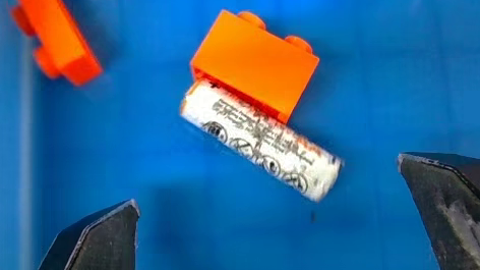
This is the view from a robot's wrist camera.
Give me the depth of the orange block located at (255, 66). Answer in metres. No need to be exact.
0.11 m.
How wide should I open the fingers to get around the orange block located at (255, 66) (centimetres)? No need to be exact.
2 cm.
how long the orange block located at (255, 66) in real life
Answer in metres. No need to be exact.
0.03 m.
